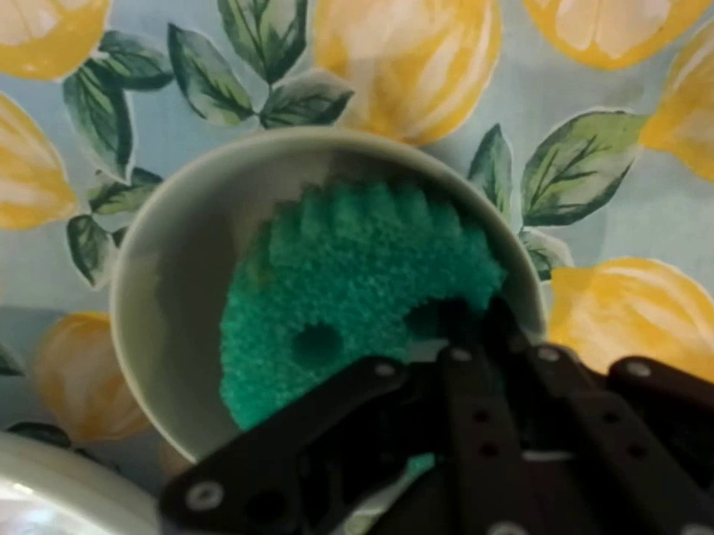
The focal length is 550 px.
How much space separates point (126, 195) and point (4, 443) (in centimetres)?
11.8

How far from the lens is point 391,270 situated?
15.9 cm

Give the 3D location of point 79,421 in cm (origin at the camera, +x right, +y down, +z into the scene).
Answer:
(-14.8, 8.2, 29.7)

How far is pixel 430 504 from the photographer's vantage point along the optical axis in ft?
0.277

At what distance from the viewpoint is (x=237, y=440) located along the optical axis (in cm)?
9.8

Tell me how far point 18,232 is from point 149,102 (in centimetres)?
9.3

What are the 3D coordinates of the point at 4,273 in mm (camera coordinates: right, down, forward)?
(-168, 3, 267)

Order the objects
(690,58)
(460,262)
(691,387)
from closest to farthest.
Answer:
1. (691,387)
2. (460,262)
3. (690,58)

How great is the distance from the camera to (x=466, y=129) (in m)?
0.216

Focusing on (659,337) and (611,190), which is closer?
(611,190)

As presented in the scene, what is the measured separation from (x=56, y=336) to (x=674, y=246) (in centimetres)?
29.1

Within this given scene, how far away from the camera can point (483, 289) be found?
6.27 inches

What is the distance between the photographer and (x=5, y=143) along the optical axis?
0.792ft

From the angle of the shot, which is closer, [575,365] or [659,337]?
[575,365]

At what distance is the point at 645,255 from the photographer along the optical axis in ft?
0.745

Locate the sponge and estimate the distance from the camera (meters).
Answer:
(354, 274), 0.160 meters

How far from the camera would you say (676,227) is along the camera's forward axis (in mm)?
221

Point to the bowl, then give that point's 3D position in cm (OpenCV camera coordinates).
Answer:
(157, 313), at (-7.5, 1.7, 21.0)
